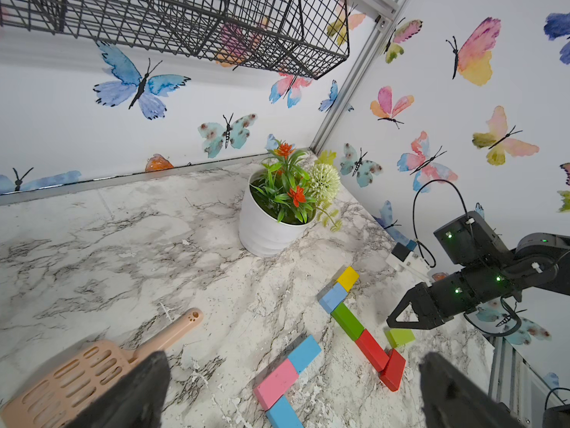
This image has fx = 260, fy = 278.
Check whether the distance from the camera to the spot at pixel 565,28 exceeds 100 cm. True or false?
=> false
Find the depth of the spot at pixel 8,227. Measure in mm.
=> 345 mm
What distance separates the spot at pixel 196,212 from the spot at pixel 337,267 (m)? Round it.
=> 0.31 m
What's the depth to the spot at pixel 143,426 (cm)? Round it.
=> 8 cm
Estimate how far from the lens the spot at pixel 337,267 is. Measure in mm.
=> 561 mm
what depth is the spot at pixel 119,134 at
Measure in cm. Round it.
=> 44 cm
